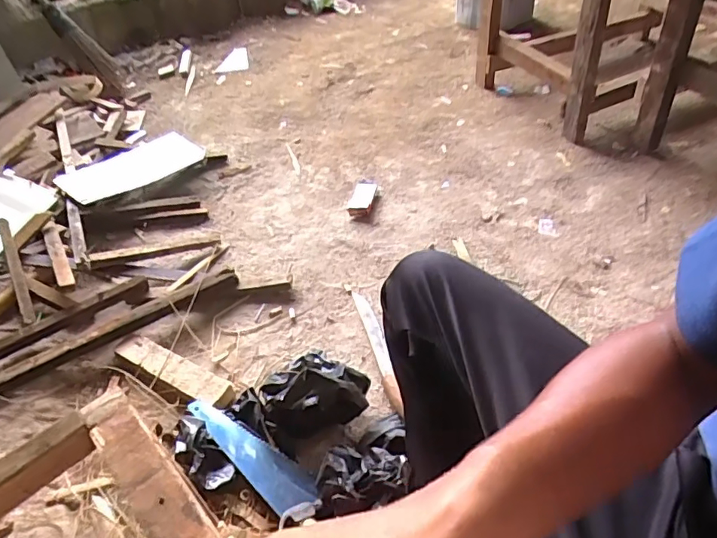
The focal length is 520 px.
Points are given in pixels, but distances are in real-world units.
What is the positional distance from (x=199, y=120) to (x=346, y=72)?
1.870 feet

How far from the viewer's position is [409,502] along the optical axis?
25.5 cm

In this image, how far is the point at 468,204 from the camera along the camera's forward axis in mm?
1287

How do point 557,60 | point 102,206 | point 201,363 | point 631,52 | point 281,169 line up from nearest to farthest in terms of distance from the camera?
1. point 201,363
2. point 102,206
3. point 281,169
4. point 557,60
5. point 631,52

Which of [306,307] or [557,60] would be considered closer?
[306,307]

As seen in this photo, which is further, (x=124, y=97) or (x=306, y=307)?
(x=124, y=97)

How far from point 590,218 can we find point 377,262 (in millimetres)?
527

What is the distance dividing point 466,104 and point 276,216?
2.649 feet

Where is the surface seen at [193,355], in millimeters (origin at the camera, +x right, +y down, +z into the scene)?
(-321, 167, 1003)

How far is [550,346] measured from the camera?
528 mm

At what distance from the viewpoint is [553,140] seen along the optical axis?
1470mm

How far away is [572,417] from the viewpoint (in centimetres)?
30.9

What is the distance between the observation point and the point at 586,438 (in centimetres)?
30.8

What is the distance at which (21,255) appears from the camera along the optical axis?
110.6 centimetres

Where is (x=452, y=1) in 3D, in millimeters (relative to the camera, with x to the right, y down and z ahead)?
(423, -1209, 2334)

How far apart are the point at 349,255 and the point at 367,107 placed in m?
0.719

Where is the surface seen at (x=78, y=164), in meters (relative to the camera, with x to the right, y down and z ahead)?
(-0.762, -0.284, 1.407)

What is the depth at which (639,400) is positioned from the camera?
0.325 meters

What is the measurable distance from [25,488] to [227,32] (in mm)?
2140

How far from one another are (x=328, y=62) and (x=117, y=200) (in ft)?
3.346

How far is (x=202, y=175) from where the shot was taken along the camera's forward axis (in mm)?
1423

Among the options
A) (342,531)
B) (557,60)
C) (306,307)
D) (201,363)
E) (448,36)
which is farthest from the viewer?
(448,36)

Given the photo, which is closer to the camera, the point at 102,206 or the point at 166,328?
the point at 166,328
